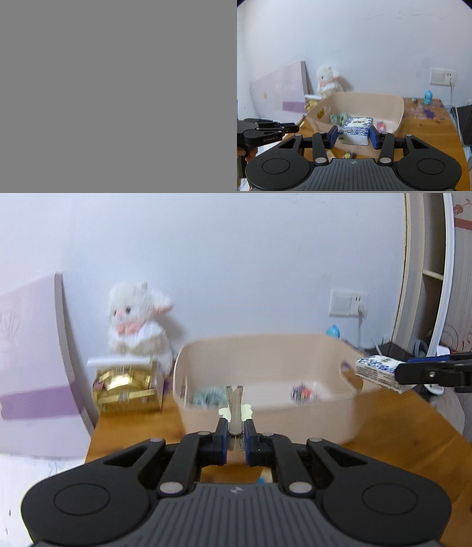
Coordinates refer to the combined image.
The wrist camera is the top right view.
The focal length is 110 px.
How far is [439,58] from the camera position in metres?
0.404

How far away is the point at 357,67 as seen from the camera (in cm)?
59.9

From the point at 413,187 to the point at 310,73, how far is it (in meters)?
0.813

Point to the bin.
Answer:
(398, 117)

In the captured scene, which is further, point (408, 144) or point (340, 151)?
point (340, 151)

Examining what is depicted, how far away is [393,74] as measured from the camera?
548 mm

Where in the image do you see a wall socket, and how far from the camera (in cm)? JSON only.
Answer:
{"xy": [442, 76], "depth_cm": 43.7}

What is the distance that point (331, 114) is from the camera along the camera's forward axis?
46.2cm

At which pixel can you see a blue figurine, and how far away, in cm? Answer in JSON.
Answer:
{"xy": [427, 99], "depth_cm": 46.8}

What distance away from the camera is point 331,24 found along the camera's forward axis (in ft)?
1.667

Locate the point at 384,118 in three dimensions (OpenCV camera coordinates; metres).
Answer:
(0.120, 0.059, 0.428)

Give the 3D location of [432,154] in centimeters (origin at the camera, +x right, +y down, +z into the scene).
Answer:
(5.1, 3.4, 5.3)

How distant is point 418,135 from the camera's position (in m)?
0.332

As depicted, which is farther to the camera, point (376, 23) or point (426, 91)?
point (426, 91)

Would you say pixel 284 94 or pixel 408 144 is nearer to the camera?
pixel 408 144

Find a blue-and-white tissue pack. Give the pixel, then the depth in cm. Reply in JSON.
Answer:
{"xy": [356, 129], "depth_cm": 13.3}

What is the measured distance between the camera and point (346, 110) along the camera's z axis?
496mm

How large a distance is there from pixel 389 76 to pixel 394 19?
315mm

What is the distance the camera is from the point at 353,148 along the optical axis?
29.3cm

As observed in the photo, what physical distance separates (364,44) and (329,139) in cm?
55.1

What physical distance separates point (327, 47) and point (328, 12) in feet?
0.763
